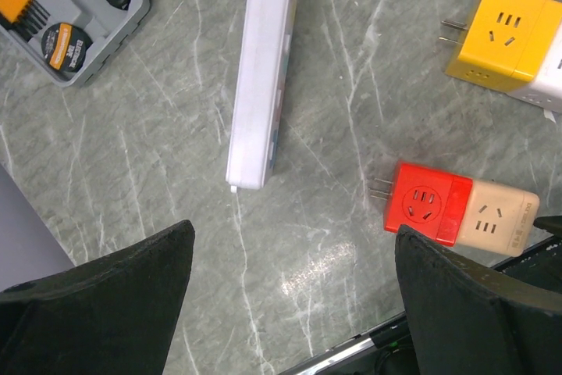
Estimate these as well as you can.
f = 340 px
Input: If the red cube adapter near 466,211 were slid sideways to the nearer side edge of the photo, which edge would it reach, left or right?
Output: Right
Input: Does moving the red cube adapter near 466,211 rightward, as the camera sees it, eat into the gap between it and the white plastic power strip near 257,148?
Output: No
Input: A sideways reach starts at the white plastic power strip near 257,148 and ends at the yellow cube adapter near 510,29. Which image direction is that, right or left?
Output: Right
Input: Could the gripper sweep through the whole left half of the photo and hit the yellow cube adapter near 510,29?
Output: No
